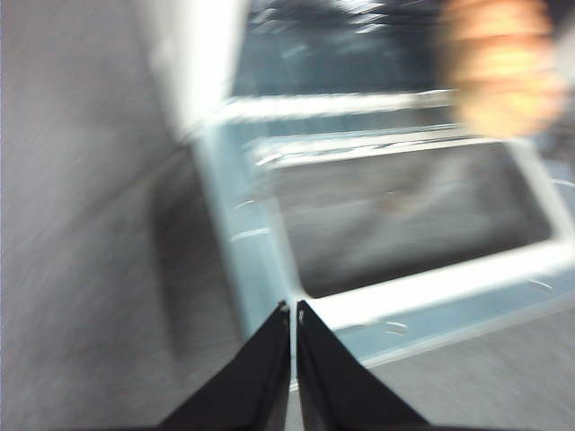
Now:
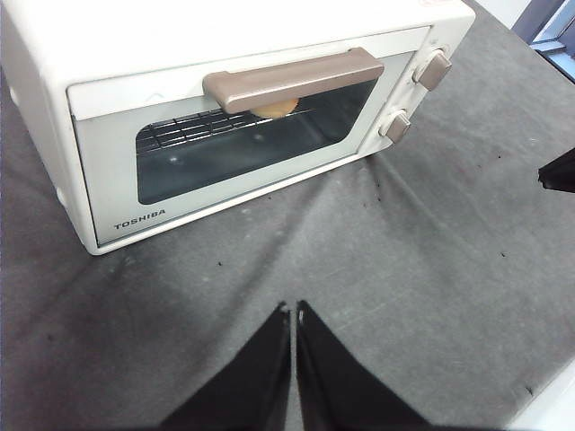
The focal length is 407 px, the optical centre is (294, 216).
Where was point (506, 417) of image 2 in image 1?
out of view
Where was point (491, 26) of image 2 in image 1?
out of view
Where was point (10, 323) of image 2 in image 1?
[73, 196]
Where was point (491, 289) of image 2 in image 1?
out of view
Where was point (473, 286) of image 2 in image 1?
out of view
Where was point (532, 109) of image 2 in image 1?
out of view
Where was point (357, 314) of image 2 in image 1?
hidden
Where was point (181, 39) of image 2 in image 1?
out of view
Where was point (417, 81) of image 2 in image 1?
out of view
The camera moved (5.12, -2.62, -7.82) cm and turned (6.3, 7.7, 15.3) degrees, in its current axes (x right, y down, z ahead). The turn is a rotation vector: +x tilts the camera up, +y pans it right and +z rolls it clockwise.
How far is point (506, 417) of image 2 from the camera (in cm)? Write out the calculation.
Match in image 1: out of view, so can't triangulate
Estimated depth ≈ 37.9 cm
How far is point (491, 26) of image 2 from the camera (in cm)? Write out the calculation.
Match in image 1: out of view, so can't triangulate
Estimated depth ≈ 88.0 cm
